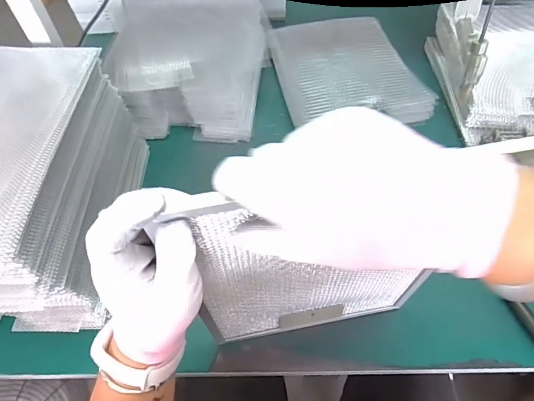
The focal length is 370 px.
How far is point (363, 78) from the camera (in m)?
0.770
